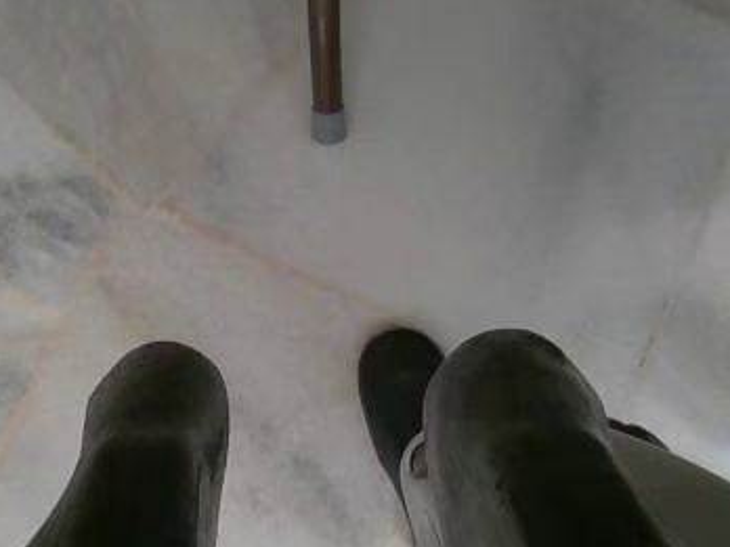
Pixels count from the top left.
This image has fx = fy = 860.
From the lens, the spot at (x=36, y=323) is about 57.1 cm away.
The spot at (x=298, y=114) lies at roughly 57.4 cm from the camera.
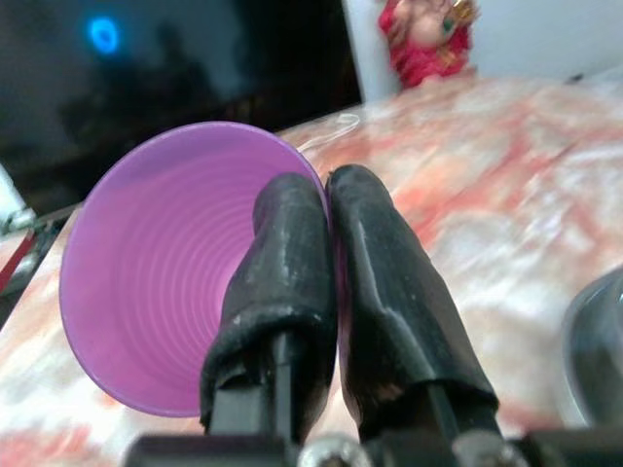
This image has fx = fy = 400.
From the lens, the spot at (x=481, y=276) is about 30.7 cm away.
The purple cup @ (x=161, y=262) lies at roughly 12.2 cm from the camera.
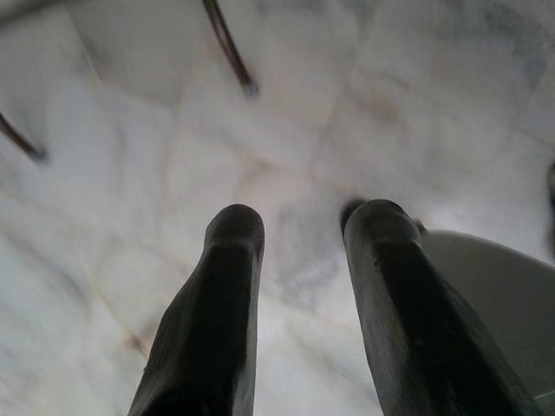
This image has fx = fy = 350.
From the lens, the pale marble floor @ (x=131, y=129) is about 60.9 cm away.
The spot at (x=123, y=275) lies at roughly 65.4 cm from the camera.
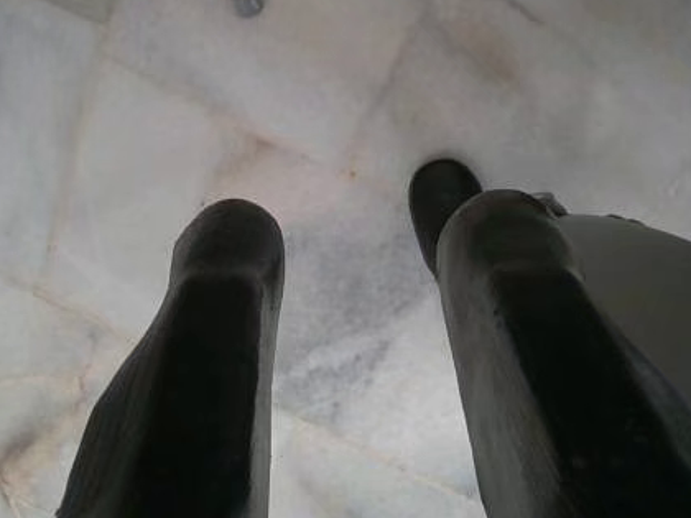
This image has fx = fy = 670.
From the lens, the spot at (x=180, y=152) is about 58.4 cm away.
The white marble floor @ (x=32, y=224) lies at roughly 60.8 cm from the camera.
